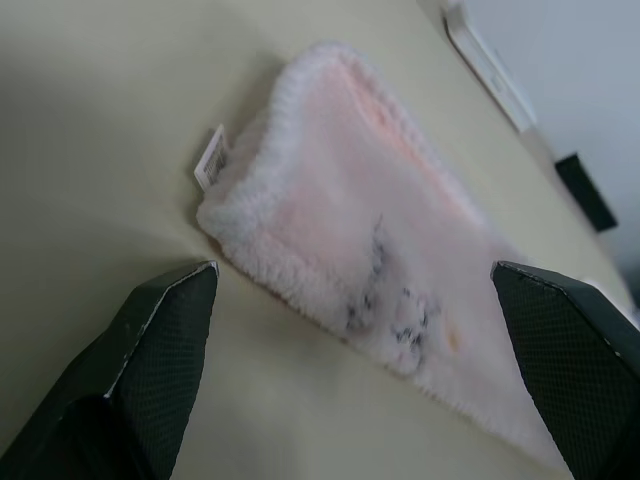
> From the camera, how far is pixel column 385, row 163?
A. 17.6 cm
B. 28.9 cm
A.
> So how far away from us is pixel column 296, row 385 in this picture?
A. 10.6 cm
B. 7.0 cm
A.
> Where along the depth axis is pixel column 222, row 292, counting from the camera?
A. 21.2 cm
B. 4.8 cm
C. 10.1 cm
C.
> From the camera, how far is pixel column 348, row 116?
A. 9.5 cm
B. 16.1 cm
B.
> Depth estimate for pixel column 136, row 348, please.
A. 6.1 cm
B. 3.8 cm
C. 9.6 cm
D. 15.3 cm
A.
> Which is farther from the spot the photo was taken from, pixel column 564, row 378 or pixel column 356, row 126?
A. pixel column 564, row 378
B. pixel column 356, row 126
B.
